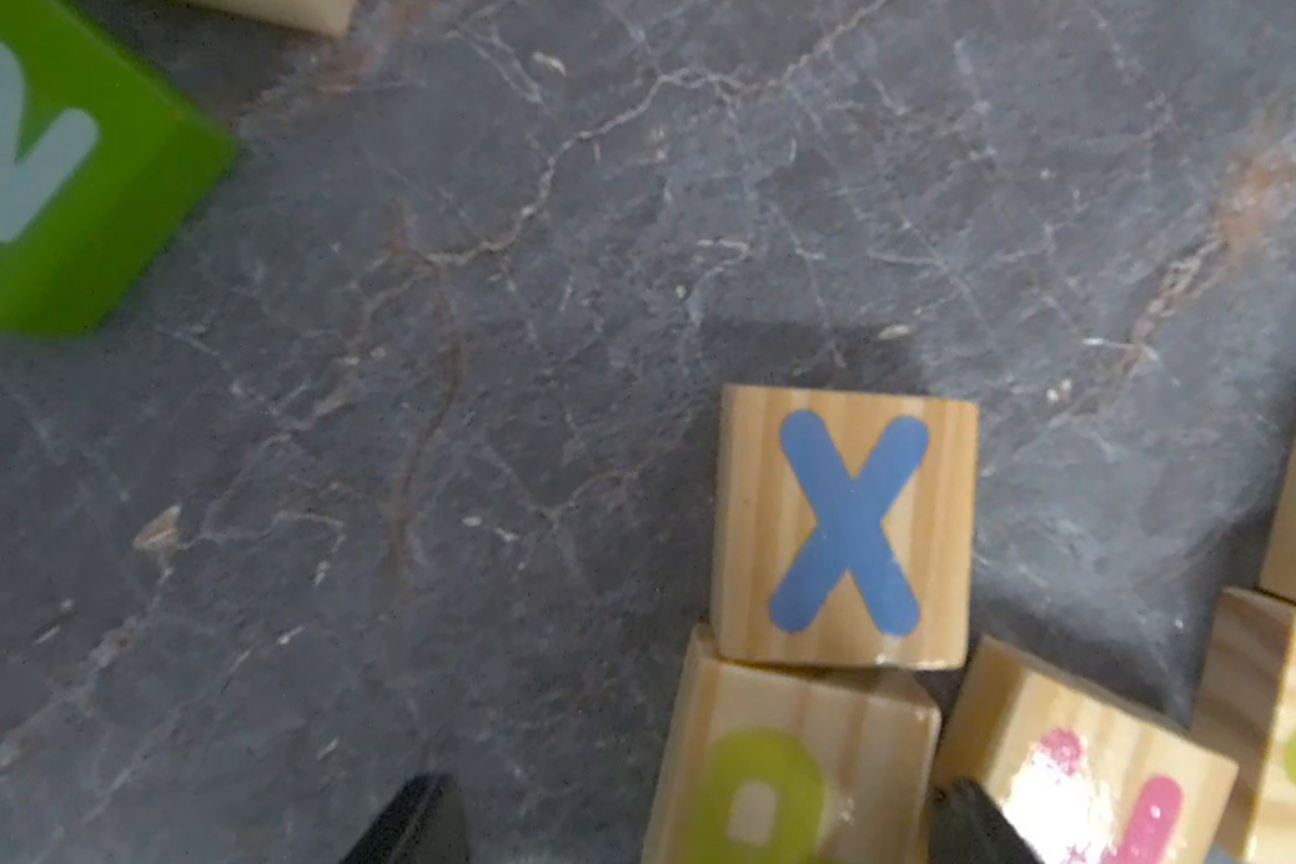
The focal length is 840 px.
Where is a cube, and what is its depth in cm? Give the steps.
Pixel: (848, 473)
Edge pixels: (836, 665), (851, 394)
Span in the image = √((851 − 836)² + (665 − 394)²) = 271 px
True span ≈ 3.0 cm
Distance = focal length × true span ÷ span in the image = 840 × 3.0 ÷ 271 = 9.3 cm
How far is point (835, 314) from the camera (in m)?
0.110
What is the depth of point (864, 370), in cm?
11.1
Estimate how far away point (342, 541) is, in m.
0.105
